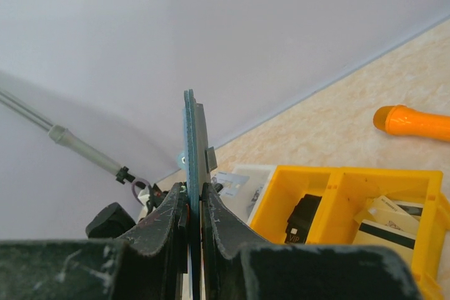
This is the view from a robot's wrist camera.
camera depth of the orange handle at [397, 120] - 41.5 cm
sideways move to the orange handle - right by 30.8 cm
